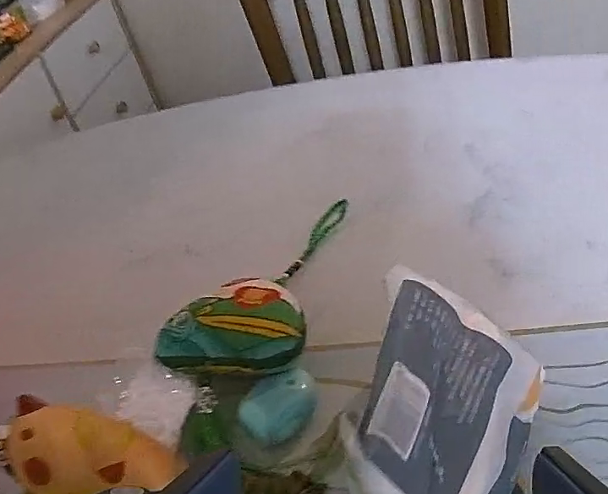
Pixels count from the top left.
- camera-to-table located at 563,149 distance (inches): 15.1
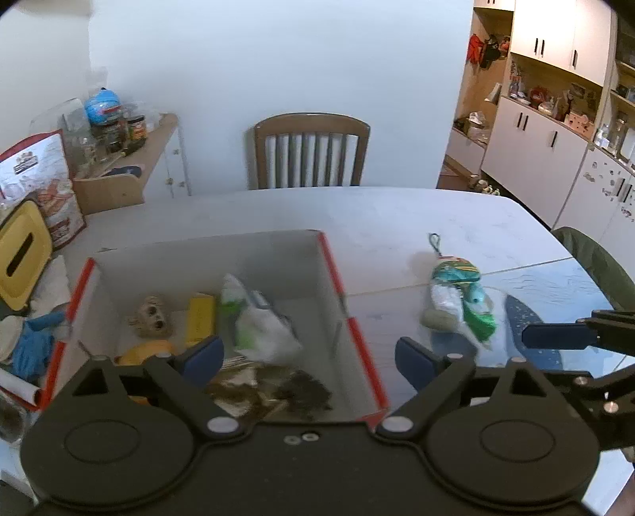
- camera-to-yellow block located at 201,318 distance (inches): 12.5
